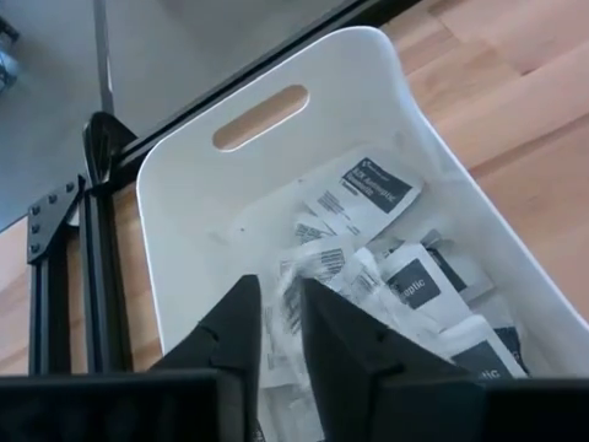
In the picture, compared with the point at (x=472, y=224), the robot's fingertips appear lower.
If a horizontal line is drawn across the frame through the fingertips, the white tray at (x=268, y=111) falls above it.
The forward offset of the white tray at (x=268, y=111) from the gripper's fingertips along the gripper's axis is 12.8 cm.
